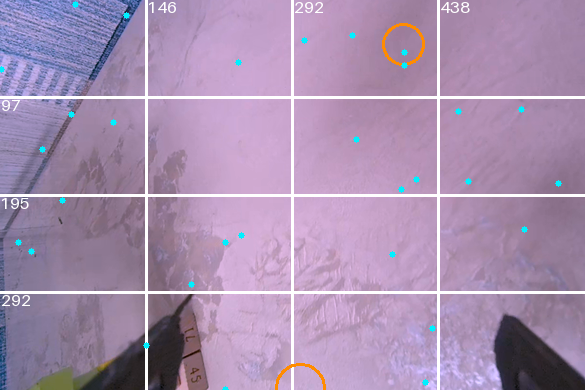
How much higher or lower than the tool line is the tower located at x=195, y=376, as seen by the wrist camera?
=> 15.2 cm down
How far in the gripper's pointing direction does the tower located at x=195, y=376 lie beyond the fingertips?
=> 8.1 cm
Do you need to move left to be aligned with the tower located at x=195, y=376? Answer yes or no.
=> yes
